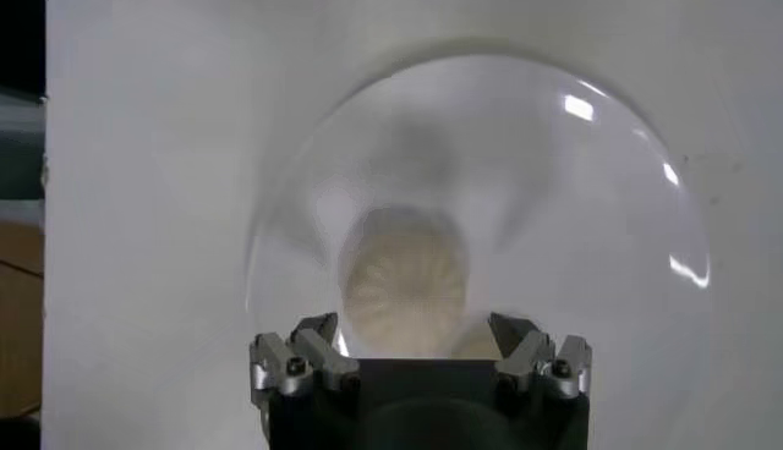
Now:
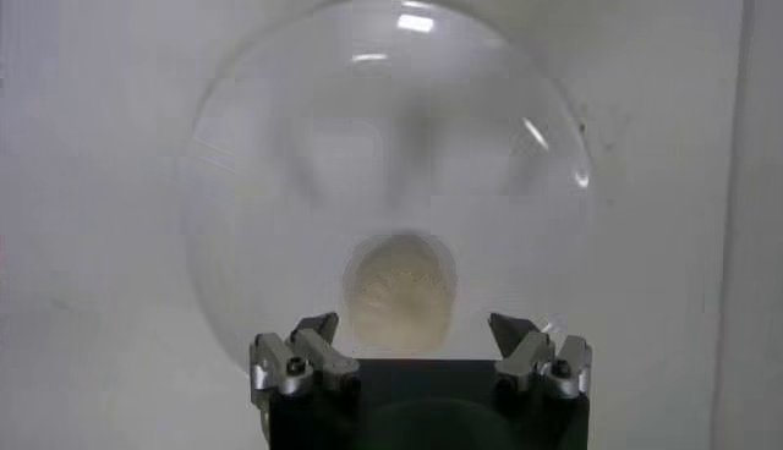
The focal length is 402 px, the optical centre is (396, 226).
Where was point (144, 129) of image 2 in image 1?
[204, 215]
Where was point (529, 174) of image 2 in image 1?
[633, 239]
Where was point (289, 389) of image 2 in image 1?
on the gripper
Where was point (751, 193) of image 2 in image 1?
out of view
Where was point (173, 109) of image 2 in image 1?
[234, 191]
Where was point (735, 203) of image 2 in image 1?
out of view
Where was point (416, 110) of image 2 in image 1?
[506, 176]
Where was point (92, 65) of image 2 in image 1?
[145, 148]
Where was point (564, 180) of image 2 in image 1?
[673, 243]
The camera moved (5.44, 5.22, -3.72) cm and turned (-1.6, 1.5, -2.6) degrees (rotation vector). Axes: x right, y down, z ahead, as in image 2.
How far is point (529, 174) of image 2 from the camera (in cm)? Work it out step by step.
In image 1: (633, 239)
Lens distortion: small
With the camera's turn undone = (633, 239) rotated by (1.6, -1.5, 2.6) degrees = (618, 238)
Parallax in x = 618 - 529 = 89 px
Pixels from centre = 618 - 396 = 222 px
Depth = (focal length * move right - pixels from centre * move ahead) / parallax = (402 * 5.44 - 222 * (-3.72)) / 89 = (2186.88 - (-825.84)) / 89 = 3012.72 / 89 = 33.9 cm
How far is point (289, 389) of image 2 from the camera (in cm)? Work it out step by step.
In image 1: it moves with the camera, so can't triangulate
Estimated depth: about 14.1 cm
